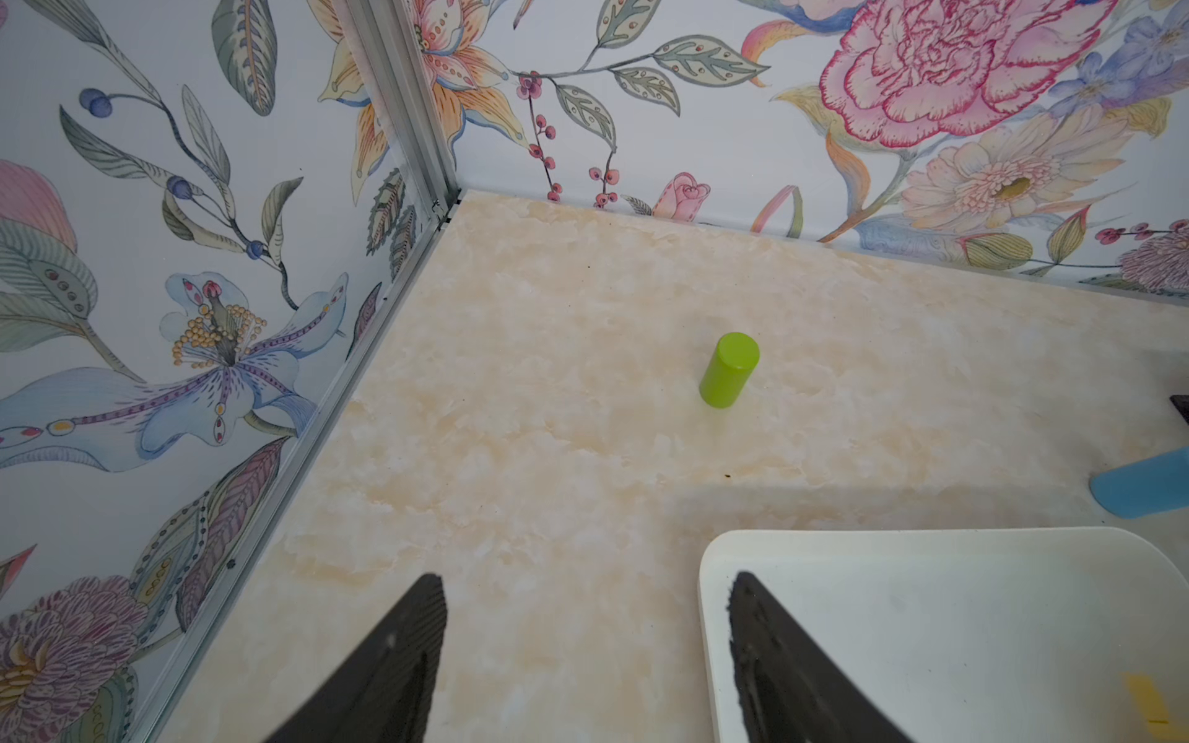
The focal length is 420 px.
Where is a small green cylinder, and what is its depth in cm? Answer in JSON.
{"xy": [737, 351], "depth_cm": 28.7}
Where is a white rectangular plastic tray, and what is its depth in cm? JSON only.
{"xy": [988, 633], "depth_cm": 25.1}
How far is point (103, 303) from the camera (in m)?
0.22
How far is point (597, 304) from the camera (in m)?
0.38
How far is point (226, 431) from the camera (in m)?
0.30
